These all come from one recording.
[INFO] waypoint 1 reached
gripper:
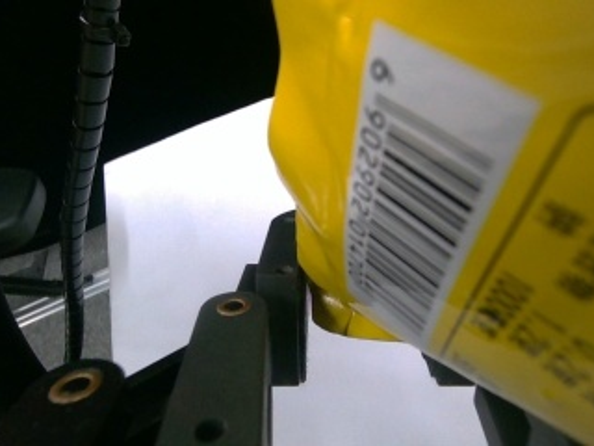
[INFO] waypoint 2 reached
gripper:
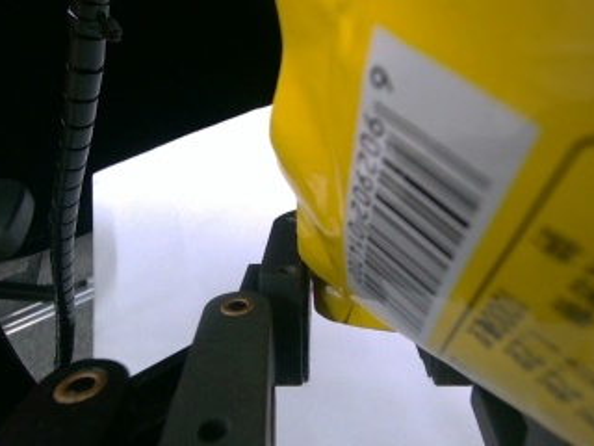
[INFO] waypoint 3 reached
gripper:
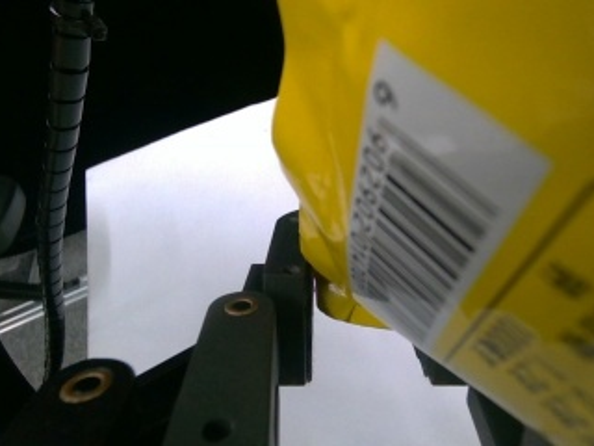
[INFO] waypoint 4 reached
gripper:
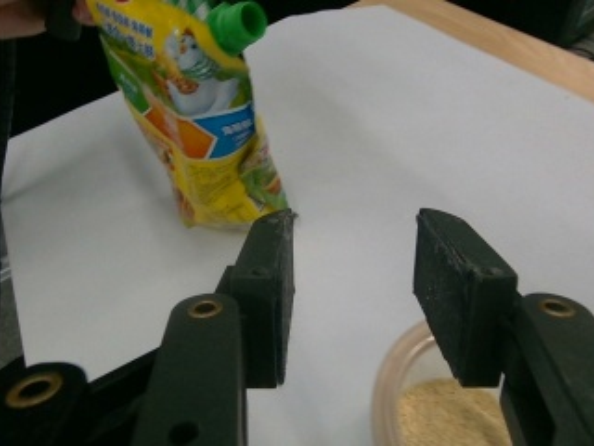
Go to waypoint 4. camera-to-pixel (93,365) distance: 28.7 centimeters
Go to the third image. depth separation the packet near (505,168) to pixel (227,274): 24.0 centimeters
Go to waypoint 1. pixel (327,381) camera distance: 20.8 centimeters
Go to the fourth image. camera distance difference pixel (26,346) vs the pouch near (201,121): 7.7 centimeters
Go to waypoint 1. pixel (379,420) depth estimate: 18.8 centimeters
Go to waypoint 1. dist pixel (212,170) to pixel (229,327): 31.2 centimeters
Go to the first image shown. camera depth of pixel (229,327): 7.1 centimeters
